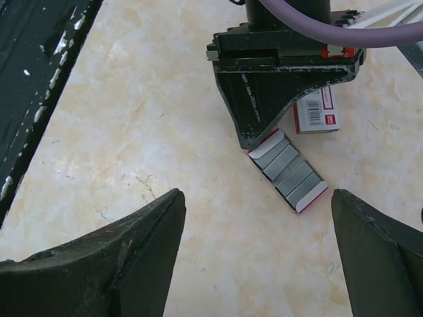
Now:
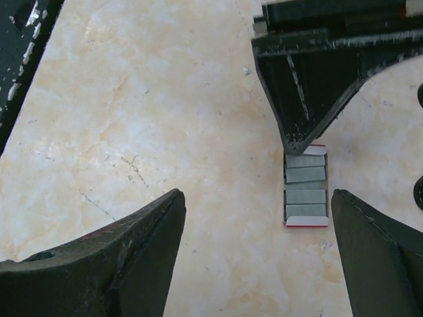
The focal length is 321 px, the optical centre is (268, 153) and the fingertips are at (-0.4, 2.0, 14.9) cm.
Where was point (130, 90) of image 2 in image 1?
[146, 113]
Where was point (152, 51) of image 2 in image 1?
[168, 76]
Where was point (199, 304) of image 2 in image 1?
out of view
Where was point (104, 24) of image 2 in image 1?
[125, 52]
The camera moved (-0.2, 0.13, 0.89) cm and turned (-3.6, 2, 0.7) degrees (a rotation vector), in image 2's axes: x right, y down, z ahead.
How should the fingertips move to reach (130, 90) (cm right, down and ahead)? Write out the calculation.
Same point in image 1: (146, 113)
Lens distortion: small
With the camera's turn undone = (146, 113) rotated by (3.6, -2, -0.7) degrees = (131, 93)
Parallax in y = 93 − 90 = 3 px, too small to triangulate
Estimated depth ≈ 26.8 cm
Right of the camera = (x − centre x) × depth / focal length = (130 − 268) × 26.8 / 321 = -11.5 cm
Down from the camera = (y − centre y) × depth / focal length = (90 − 153) × 26.8 / 321 = -5.3 cm
From the fingertips = (right, down, depth) − fingertips = (-11.5, -5.3, 26.8) − (-0.4, 2.0, 14.9) = (-11.1, -7.3, 11.9) cm
Between the fingers? no
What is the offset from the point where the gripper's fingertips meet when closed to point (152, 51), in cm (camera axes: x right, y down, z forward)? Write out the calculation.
Same point in image 1: (168, 76)
Lens distortion: small
With the camera's turn undone = (168, 76) rotated by (3.6, -2, -0.7) degrees = (153, 55)
Parallax in y = 55 − 51 = 4 px, too small to triangulate
Estimated depth ≈ 27.9 cm
Right of the camera ≈ -10.2 cm
Down from the camera ≈ -9.0 cm
From the fingertips = (right, down, depth) − fingertips = (-10.2, -9.0, 27.9) − (-0.4, 2.0, 14.9) = (-9.8, -11.0, 13.0) cm
Between the fingers? no
